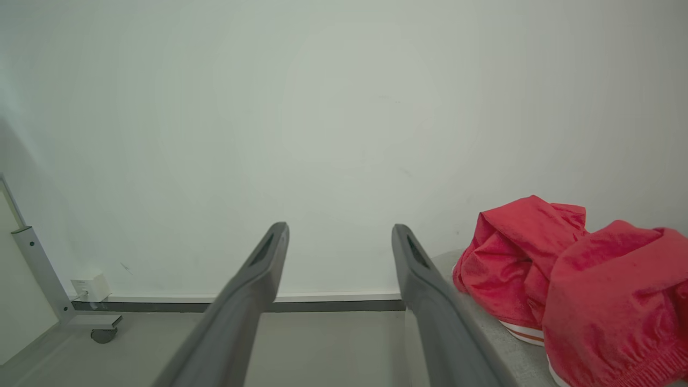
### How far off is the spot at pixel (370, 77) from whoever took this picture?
58.0 centimetres.

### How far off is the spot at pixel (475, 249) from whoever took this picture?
32.4 centimetres.

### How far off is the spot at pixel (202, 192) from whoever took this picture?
71.8 centimetres.

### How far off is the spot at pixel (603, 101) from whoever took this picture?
54.8 centimetres.

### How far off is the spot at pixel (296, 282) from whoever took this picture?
80.6 centimetres.

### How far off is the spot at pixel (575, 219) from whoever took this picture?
30.5 centimetres.

